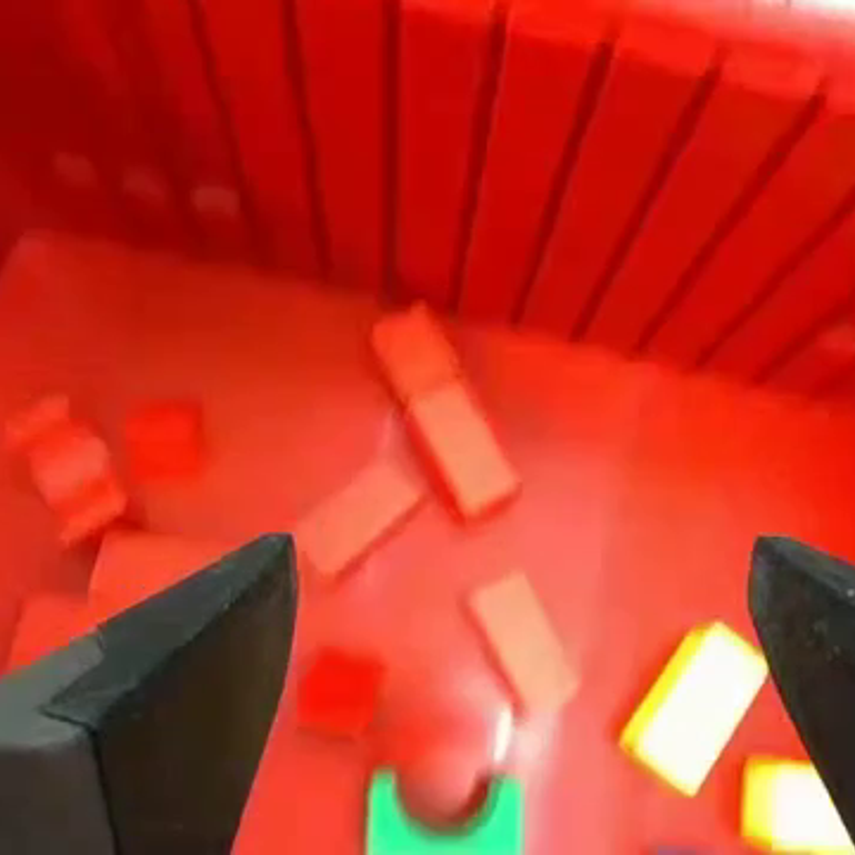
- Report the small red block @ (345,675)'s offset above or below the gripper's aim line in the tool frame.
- Down by 15 cm
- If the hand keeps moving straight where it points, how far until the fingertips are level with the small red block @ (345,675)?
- 17 cm
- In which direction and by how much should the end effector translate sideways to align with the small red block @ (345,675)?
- Left by 6 cm
